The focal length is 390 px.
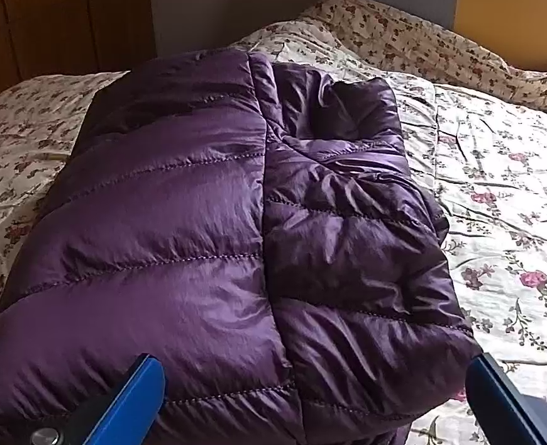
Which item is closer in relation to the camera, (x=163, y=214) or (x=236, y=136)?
(x=163, y=214)

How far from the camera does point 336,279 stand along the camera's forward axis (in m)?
0.149

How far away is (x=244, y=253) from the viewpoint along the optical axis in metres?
0.162

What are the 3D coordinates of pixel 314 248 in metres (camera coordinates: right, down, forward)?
(0.017, 0.011, 0.158)

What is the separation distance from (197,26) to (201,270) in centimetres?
173.2

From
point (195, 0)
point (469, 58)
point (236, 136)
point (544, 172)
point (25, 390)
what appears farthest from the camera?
point (195, 0)

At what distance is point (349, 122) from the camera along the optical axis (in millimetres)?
242

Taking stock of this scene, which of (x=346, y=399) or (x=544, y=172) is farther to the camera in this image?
(x=544, y=172)

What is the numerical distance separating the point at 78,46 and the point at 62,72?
0.426 ft

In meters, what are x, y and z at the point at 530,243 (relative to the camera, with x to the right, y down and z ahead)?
(0.227, 0.015, 0.288)

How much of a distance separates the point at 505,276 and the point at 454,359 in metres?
0.183

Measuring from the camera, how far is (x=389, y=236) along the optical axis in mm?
154

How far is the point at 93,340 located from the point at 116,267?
34 millimetres

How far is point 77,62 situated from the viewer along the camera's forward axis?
1296 mm

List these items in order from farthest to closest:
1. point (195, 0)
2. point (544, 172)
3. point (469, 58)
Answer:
point (195, 0)
point (469, 58)
point (544, 172)

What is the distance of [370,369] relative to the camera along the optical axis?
0.125 m

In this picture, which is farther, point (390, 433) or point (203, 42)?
point (203, 42)

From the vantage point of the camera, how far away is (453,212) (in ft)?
1.060

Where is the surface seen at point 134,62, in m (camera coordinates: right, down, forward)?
(-0.657, -0.749, 1.620)

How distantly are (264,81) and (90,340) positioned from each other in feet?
0.662

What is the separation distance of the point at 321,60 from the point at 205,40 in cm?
105.4

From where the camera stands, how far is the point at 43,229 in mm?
174

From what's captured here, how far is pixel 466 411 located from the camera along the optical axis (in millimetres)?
179
